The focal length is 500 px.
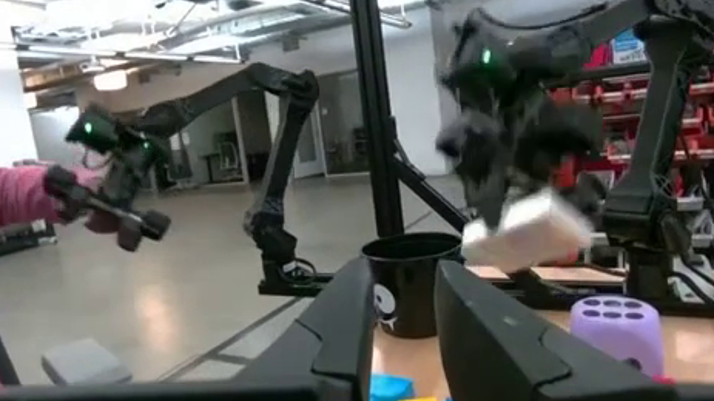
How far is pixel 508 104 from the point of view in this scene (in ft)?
1.701

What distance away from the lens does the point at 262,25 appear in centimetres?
541.1

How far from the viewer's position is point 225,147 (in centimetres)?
557.1

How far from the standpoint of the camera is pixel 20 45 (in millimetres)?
5007

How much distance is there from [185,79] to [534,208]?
5.677 m

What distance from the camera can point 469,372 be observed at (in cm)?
8.1

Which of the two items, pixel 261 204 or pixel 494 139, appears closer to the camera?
pixel 494 139

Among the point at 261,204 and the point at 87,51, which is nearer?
the point at 261,204

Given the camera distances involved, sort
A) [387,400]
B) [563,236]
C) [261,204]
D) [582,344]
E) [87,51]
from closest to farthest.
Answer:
[582,344] < [563,236] < [387,400] < [261,204] < [87,51]

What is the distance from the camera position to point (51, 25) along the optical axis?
494.0 centimetres

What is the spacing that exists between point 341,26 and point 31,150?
11.379 feet

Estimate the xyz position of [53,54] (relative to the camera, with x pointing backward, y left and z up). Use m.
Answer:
(-5.106, 3.126, 1.501)

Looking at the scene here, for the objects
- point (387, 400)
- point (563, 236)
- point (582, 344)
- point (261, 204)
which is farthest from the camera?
point (261, 204)

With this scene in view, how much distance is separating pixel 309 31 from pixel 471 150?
5.379 metres

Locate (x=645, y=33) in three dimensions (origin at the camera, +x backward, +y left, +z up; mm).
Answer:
(-661, -387, 225)

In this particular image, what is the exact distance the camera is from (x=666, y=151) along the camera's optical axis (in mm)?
639

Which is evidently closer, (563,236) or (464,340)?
(464,340)

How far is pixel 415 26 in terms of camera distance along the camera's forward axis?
5265mm

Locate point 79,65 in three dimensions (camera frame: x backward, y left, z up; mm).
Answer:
(-5304, 2964, 1442)

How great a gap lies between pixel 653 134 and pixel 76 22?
563.7cm

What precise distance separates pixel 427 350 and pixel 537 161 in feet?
0.998

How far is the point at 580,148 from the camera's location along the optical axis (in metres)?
0.465

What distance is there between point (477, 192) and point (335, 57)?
520.7 centimetres
